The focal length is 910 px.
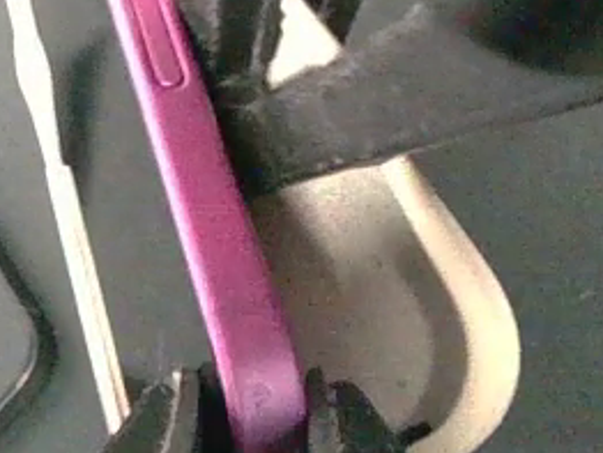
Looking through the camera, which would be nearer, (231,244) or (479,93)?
(479,93)

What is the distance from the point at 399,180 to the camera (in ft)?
0.298

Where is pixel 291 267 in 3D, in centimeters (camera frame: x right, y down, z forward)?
(-0.1, 0.4, 10.1)

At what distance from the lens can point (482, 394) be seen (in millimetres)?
87

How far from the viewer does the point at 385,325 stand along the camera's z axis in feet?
0.306

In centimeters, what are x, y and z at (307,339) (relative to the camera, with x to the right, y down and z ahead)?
(0.0, 1.2, 10.1)

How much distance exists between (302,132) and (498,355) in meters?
0.028

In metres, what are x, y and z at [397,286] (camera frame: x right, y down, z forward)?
(0.009, 0.006, 0.092)

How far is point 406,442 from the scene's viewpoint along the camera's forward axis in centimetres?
9.1

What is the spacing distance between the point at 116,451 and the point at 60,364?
0.153 m

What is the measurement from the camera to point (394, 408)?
0.093 metres

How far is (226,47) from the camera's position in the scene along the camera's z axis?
10.1 cm

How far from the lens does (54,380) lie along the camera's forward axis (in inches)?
8.83

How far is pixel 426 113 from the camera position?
7.0cm

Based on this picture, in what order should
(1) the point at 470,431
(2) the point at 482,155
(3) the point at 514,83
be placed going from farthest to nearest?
(2) the point at 482,155, (1) the point at 470,431, (3) the point at 514,83

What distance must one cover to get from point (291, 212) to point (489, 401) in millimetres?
29

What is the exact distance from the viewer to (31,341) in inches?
8.82

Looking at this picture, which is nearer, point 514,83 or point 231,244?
point 514,83

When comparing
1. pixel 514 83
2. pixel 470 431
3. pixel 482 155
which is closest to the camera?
pixel 514 83

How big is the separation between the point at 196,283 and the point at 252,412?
0.045 ft

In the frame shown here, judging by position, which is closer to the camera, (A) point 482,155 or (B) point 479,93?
(B) point 479,93

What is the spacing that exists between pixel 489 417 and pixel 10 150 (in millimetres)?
200
